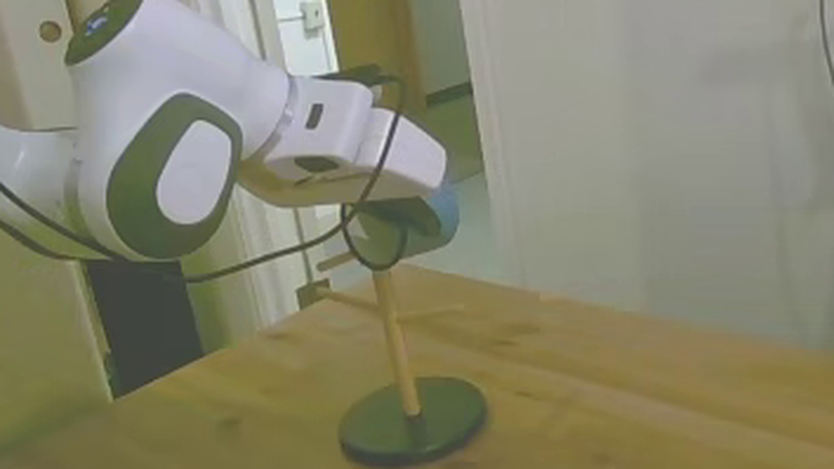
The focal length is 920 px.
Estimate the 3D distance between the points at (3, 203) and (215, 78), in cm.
15.5
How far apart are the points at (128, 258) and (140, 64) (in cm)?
12.8
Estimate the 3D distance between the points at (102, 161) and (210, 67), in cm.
9.4
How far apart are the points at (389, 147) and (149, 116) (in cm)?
17.2
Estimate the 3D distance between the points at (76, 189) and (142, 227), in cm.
5.9
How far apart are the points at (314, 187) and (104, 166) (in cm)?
20.8
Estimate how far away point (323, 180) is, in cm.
75.6
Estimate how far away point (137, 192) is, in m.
0.571
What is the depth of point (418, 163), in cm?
70.7
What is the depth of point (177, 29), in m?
0.618
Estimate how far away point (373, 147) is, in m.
0.687
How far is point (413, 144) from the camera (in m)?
0.706
